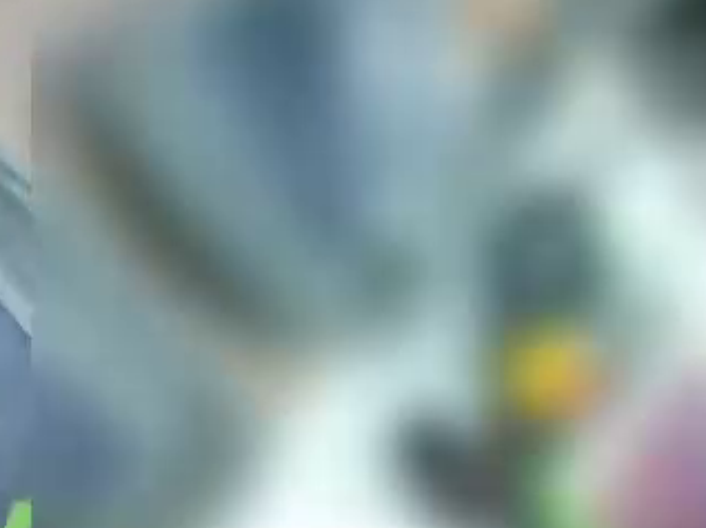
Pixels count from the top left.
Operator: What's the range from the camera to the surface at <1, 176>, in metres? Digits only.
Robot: 0.329
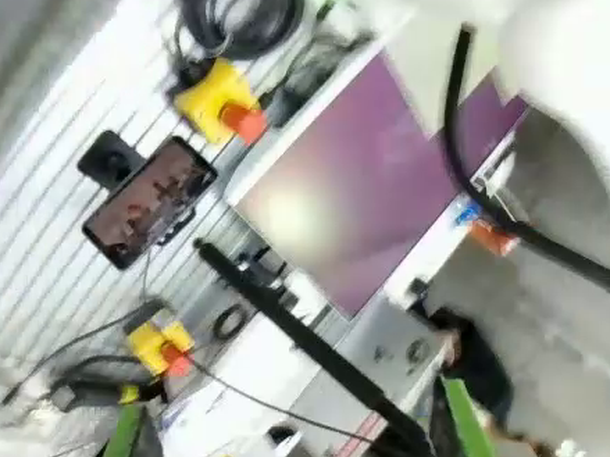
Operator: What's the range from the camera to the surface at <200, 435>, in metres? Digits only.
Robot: 0.799
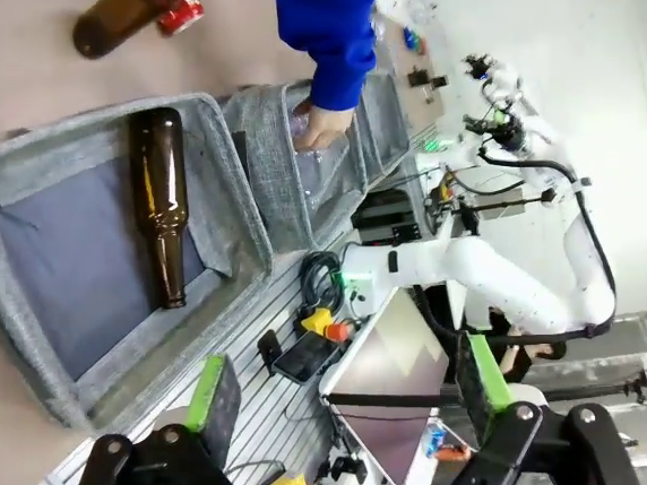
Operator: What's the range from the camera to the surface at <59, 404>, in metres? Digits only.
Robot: 0.217
